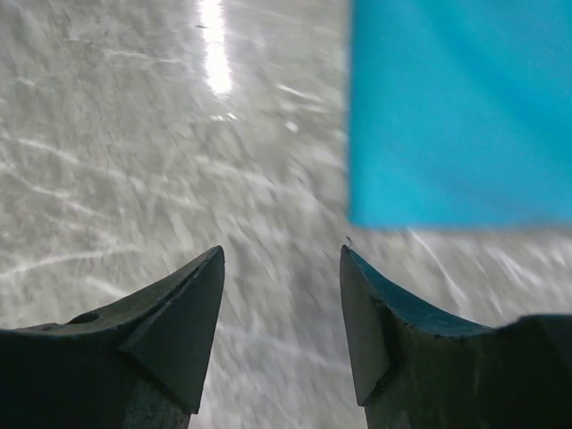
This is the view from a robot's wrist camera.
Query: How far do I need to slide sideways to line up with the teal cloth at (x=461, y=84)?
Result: 0.088 m to the right
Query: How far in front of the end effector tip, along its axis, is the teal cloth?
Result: 0.078 m
